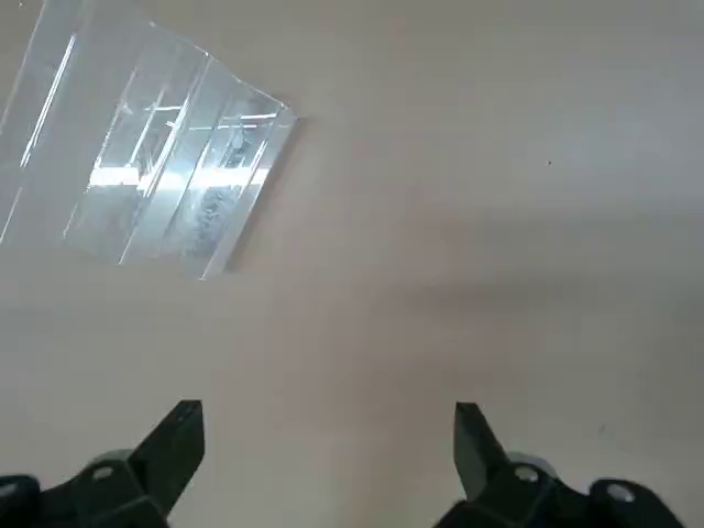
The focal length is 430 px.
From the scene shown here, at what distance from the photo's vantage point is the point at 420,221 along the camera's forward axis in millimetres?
579

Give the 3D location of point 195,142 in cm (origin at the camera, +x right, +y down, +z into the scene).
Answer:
(-19.6, -15.8, 52.6)

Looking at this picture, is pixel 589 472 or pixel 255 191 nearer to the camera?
pixel 255 191

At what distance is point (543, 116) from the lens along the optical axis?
1.813ft

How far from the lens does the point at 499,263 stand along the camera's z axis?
0.585 metres

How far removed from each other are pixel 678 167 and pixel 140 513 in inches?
27.24

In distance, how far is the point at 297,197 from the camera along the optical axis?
57.9 centimetres

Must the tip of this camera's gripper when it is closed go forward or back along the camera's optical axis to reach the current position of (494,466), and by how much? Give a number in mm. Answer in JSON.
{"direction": "back", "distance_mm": 50}

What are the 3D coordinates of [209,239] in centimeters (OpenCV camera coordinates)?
(-19.9, -4.3, 58.8)

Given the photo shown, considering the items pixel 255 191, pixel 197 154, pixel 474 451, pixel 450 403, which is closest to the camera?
pixel 474 451

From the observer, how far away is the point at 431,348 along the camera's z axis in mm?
607

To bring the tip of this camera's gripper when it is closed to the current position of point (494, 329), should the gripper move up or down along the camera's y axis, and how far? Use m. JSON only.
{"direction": "down", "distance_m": 0.033}

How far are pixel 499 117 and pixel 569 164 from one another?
0.112m

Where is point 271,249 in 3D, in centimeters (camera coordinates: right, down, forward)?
(-11.5, -2.9, 59.2)

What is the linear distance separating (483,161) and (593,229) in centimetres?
17.7

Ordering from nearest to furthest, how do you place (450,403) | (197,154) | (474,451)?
(474,451), (197,154), (450,403)

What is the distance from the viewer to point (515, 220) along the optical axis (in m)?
0.575

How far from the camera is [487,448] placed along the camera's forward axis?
0.110 metres

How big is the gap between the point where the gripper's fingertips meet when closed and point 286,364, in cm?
47.9

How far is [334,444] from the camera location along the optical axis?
2.085ft

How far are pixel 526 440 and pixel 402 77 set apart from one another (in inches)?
21.28

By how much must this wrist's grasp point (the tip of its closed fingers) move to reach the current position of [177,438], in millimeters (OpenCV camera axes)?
(-43, -1, -32)

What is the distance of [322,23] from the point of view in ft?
1.783

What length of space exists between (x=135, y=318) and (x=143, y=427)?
17.0cm

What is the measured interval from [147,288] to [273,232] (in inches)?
7.87

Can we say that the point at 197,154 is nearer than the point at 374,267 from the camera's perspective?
Yes
